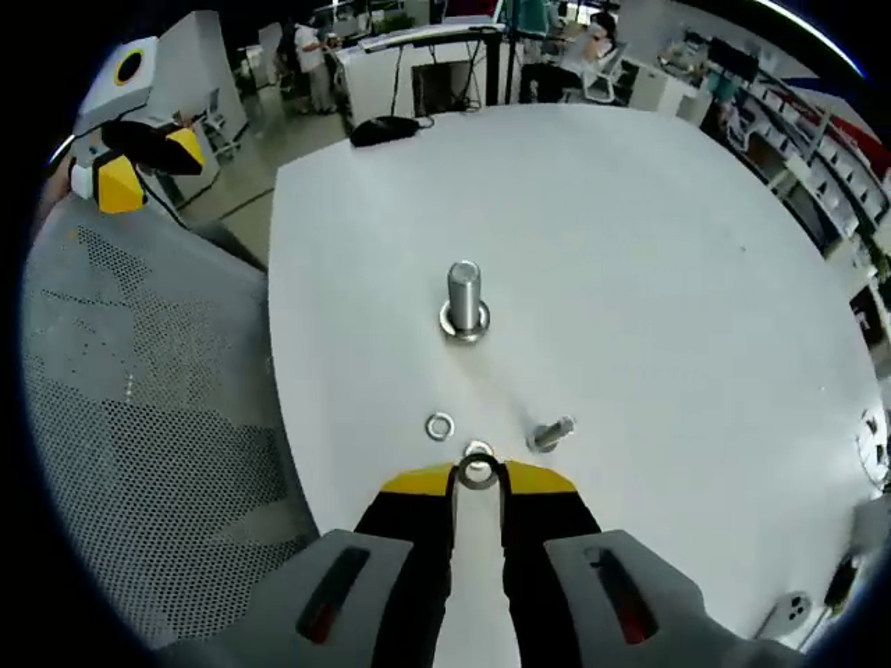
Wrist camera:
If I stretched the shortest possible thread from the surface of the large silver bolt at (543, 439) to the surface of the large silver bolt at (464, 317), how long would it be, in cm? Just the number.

7.4

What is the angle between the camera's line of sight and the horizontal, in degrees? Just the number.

62

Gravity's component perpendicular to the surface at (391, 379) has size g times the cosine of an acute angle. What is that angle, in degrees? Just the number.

0

